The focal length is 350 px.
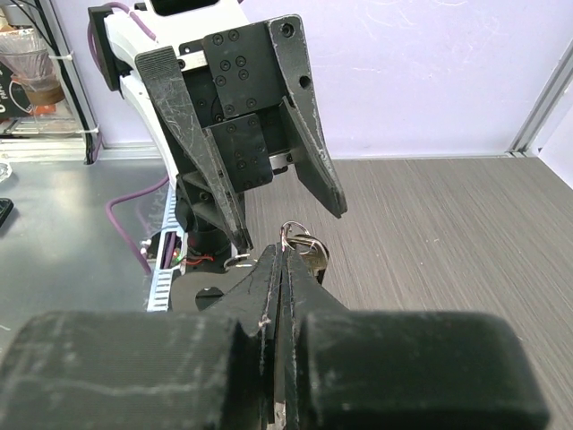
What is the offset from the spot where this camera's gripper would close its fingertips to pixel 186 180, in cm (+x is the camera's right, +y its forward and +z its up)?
(-6.2, 7.4, 4.0)

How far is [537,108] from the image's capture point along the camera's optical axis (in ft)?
2.67

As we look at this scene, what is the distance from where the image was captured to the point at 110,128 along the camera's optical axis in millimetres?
738

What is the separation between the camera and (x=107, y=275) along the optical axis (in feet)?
1.72

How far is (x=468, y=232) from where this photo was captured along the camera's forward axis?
2.078ft

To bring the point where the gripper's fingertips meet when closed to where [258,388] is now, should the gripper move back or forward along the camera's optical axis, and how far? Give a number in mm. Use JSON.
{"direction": "back", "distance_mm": 90}

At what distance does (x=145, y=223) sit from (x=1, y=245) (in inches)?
8.63

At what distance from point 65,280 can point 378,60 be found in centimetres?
68.1

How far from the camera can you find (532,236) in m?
0.63

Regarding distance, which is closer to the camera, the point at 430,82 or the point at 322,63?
the point at 322,63

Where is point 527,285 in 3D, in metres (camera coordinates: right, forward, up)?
(0.384, 0.556, -0.113)

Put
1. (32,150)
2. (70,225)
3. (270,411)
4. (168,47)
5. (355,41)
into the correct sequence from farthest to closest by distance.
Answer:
(32,150), (355,41), (70,225), (168,47), (270,411)

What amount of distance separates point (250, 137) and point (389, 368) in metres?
0.21

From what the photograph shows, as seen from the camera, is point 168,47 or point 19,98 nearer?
point 168,47

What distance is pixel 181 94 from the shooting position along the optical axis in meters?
0.19

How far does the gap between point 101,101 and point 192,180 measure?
2.002 ft

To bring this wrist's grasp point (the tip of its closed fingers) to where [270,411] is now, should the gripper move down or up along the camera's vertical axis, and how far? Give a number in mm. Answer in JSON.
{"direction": "down", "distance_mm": 28}

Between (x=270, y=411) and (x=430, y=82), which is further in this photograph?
(x=430, y=82)

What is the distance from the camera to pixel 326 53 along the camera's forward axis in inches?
26.83

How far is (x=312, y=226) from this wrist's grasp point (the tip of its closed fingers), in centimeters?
47.7

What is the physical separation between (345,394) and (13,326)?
1.904ft

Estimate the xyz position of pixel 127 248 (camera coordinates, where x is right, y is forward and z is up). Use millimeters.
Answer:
(-260, 566, -55)

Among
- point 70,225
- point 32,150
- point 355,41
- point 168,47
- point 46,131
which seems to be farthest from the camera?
point 46,131

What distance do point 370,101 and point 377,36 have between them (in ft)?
0.44

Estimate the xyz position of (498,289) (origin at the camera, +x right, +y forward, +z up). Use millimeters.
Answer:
(330, 545, -118)

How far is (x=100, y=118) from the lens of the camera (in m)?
0.72

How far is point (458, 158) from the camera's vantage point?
80.7cm
